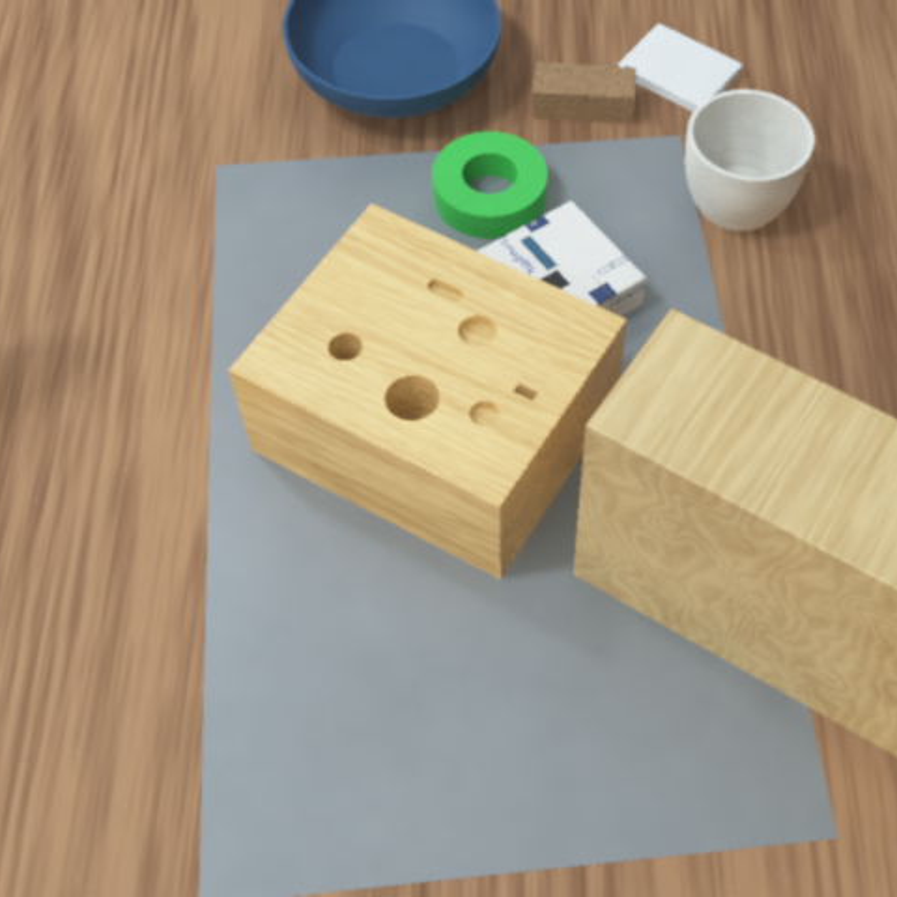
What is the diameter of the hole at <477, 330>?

19 millimeters

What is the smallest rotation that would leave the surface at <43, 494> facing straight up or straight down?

0°

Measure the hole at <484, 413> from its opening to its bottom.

5 millimeters

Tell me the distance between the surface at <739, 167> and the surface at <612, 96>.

87 millimeters

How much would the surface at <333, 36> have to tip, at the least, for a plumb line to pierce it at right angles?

32°

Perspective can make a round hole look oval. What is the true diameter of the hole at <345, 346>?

17 millimeters

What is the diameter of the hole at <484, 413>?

14 millimeters

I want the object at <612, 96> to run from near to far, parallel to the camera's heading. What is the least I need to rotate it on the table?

81°

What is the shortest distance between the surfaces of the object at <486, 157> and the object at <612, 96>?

36 millimeters

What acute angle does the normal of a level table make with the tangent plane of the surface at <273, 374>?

90°

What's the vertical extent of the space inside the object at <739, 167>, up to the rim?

49 millimeters

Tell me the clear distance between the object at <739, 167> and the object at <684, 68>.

41 millimeters

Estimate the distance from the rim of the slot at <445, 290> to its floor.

5 millimeters

